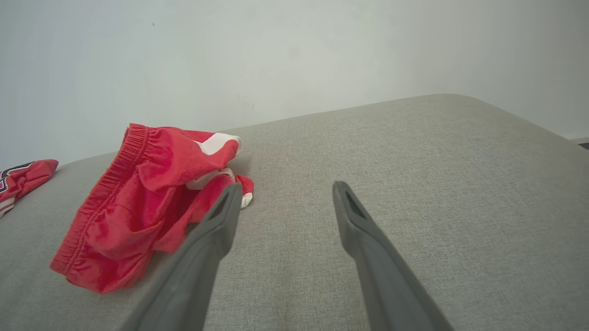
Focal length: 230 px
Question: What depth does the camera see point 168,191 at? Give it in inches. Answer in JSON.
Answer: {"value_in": 7.9}

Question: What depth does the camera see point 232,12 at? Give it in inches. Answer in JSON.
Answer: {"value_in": 20.4}

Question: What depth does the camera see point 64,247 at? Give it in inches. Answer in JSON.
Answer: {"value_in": 7.0}

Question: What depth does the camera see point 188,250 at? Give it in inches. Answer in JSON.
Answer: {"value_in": 2.8}

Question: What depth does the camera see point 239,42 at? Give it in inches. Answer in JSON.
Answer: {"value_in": 21.8}

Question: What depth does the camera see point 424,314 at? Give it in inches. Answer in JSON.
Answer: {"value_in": 2.2}

